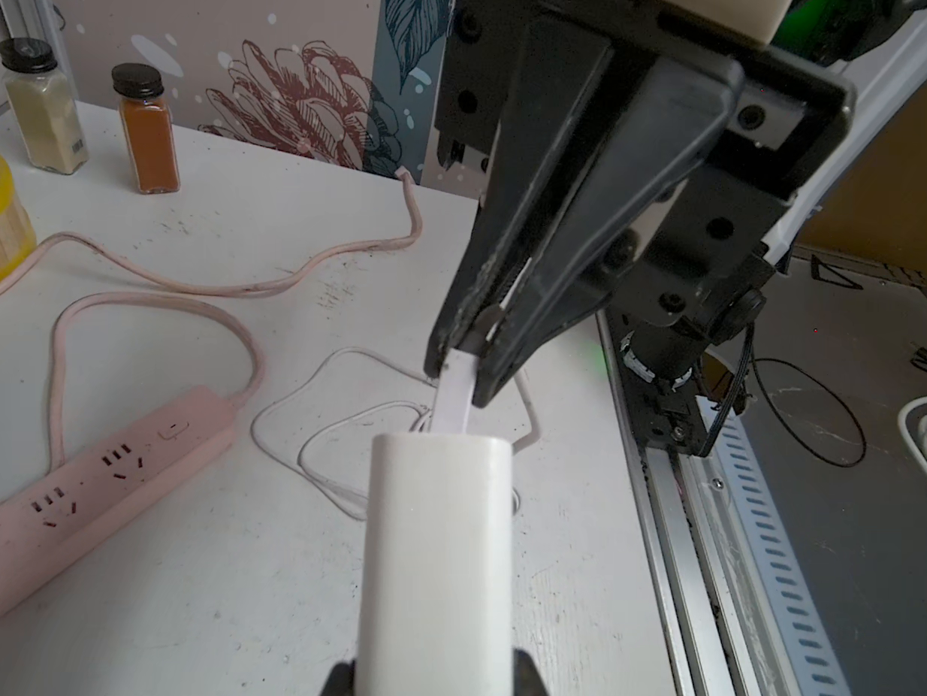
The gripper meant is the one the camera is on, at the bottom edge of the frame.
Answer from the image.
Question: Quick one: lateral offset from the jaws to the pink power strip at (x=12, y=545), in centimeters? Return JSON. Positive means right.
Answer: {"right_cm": -22.5}

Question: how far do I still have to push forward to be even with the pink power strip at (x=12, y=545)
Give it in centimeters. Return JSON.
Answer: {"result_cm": 15.3}

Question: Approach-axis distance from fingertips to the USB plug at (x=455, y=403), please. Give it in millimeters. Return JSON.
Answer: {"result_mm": 30}

